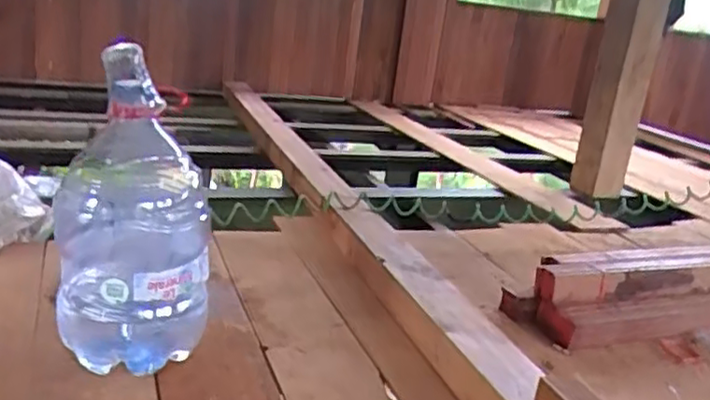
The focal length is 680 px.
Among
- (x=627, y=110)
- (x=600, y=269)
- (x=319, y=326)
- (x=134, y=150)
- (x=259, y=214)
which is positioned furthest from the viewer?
(x=627, y=110)

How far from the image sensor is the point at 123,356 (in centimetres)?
109.2

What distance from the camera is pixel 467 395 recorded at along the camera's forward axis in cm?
116.6

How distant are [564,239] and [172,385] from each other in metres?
1.43

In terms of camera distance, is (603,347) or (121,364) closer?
(121,364)

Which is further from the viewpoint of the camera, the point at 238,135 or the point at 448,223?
the point at 238,135

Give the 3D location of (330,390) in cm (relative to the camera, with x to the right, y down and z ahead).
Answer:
(-4.2, 32.6, 116.2)

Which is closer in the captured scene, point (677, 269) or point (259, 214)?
point (677, 269)

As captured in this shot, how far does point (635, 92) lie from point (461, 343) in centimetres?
169.0

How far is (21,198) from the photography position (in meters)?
1.65

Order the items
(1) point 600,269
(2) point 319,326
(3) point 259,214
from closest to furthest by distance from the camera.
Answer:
(2) point 319,326
(1) point 600,269
(3) point 259,214

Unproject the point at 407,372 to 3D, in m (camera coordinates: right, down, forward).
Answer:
(0.100, 0.325, 1.277)

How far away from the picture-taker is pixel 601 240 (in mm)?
2188

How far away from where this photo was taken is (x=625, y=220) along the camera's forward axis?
223.5cm

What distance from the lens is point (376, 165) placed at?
2.94 m

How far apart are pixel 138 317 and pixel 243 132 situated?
5.268 ft

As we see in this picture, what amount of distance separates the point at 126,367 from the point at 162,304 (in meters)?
0.12

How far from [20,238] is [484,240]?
128.6cm

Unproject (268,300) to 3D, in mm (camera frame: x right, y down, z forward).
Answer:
(-180, 210, 1413)

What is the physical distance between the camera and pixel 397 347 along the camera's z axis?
1.36m

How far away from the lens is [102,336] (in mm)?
1072

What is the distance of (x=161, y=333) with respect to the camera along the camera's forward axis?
112.7 cm

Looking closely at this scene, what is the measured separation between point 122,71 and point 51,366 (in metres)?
0.51
